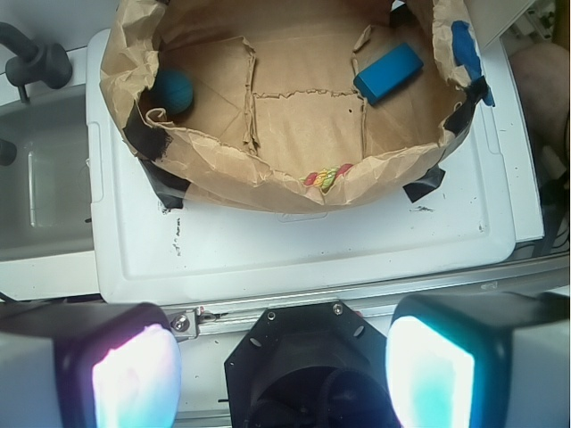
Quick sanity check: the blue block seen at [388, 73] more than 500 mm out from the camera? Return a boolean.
False
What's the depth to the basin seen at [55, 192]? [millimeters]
Approximately 326 mm.
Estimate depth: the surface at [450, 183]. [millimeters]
Approximately 277 mm.
